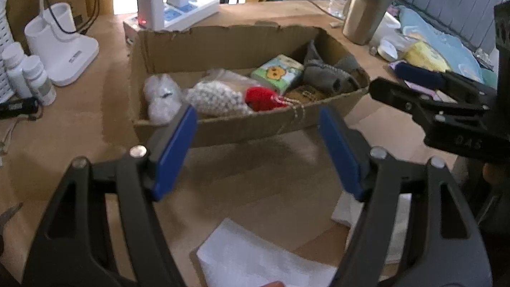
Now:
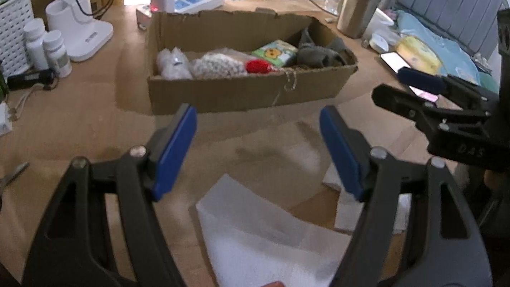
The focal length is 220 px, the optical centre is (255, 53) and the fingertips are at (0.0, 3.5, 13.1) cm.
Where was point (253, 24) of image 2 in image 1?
[253, 38]
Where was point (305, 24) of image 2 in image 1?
[310, 36]
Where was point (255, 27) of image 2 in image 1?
[254, 41]
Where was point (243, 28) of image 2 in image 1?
[242, 44]
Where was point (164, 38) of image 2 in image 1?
[152, 58]
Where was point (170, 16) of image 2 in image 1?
[157, 35]
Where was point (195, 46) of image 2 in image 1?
[188, 64]
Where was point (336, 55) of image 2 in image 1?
[349, 77]
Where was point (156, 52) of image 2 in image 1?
[143, 79]
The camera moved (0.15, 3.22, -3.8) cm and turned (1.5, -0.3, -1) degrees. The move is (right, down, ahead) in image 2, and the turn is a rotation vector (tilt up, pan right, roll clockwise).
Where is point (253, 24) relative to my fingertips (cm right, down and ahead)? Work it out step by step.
Same point in image 1: (253, 38)
Lens distortion: small
With the camera's turn undone = (253, 38) rotated by (-1.5, 0.3, 1) degrees = (254, 44)
Disparity in y = 44 − 24 = 20 px
Pixels from centre = 44 − 53 = -9 px
Depth = (focal length × move down − pixels from centre × move ahead) / disparity = (220 × 3.22 − (-9) × (-3.8)) / 20 = (708.4 − 34.2) / 20 = 674.2 / 20 = 33.7 cm
Right of the camera = (x − centre x) × depth / focal length = (253 − 255) × 33.7 / 220 = -0.3 cm
Down from the camera = (y − centre y) × depth / focal length = (24 − 53) × 33.7 / 220 = -4.4 cm
From the fingertips = (right, down, depth) − fingertips = (-0.3, -4.4, 33.7) − (0.0, 3.5, 13.1) = (-0.3, -7.9, 20.6) cm
If I closed now, would that point be between the fingertips? no
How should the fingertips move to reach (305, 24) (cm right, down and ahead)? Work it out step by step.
Same point in image 1: (310, 36)
Lens distortion: small
With the camera's turn undone = (310, 36) rotated by (-1.5, 0.3, 1) degrees = (311, 43)
Disparity in y = 43 − 24 = 19 px
Pixels from centre = 43 − 53 = -10 px
Depth = (focal length × move down − pixels from centre × move ahead) / disparity = (220 × 3.22 − (-10) × (-3.8)) / 19 = (708.4 − 38) / 19 = 670.4 / 19 = 35.3 cm
Right of the camera = (x − centre x) × depth / focal length = (305 − 255) × 35.3 / 220 = 8.0 cm
Down from the camera = (y − centre y) × depth / focal length = (24 − 53) × 35.3 / 220 = -4.7 cm
From the fingertips = (right, down, depth) − fingertips = (8.0, -4.7, 35.3) − (0.0, 3.5, 13.1) = (8.0, -8.2, 22.2) cm
If I closed now, would that point be between the fingertips? no
